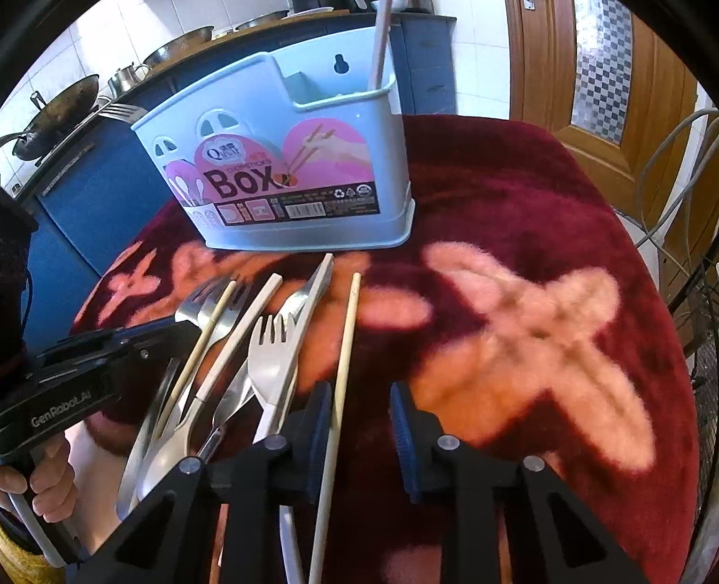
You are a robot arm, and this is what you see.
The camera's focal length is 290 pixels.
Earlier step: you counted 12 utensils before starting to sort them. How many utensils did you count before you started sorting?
I counted 12 utensils before starting to sort.
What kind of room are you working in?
A kitchen.
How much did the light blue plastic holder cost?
Can't tell from the photo.
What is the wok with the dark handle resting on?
The wok is on the kitchen counter.
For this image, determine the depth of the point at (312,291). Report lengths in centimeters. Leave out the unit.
14.9
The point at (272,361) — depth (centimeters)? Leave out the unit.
13.3
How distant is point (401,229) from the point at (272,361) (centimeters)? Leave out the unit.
11.9
